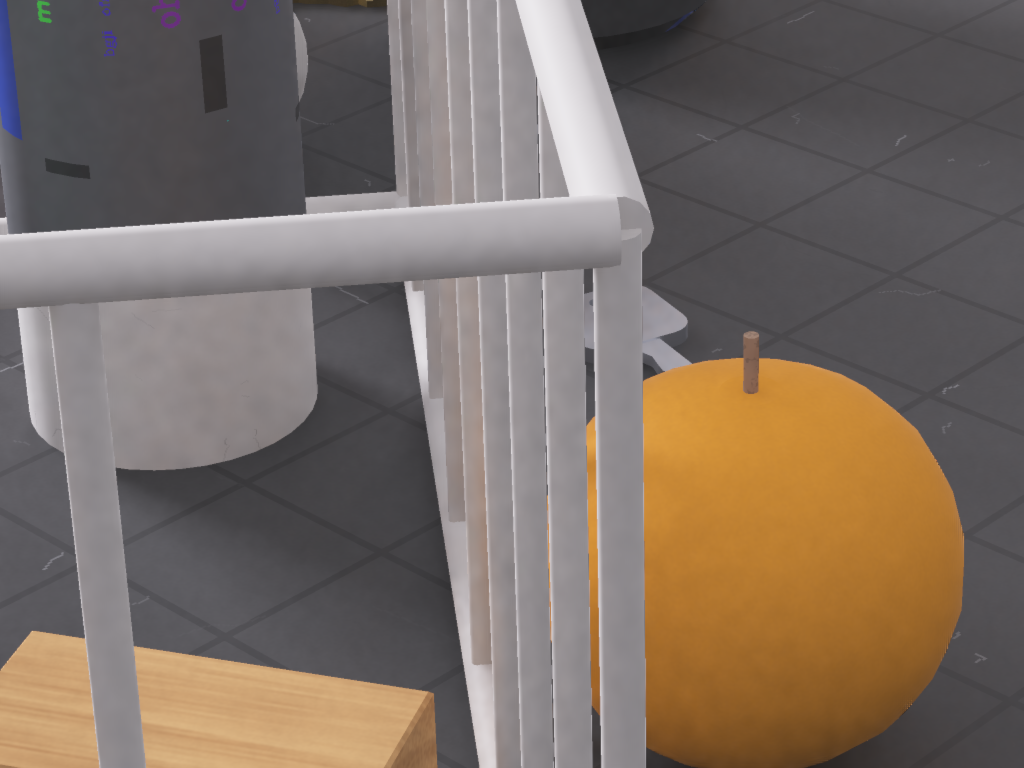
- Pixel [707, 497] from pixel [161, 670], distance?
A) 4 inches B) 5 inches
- A
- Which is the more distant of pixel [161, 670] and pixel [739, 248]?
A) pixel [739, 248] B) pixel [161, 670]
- A
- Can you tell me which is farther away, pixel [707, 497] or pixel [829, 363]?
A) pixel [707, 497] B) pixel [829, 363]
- B
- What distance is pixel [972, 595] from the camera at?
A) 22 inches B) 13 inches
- A
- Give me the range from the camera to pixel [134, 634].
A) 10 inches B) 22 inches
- B
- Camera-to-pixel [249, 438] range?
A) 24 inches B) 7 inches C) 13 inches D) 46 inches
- A
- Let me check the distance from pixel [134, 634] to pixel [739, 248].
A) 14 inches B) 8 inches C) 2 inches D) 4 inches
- B
